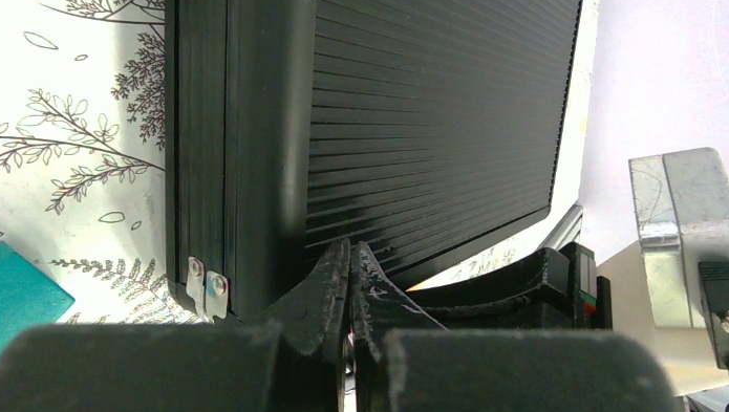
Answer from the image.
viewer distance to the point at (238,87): 5 inches
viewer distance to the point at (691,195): 5 inches
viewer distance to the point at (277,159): 5 inches
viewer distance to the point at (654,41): 24 inches
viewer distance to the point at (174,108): 6 inches
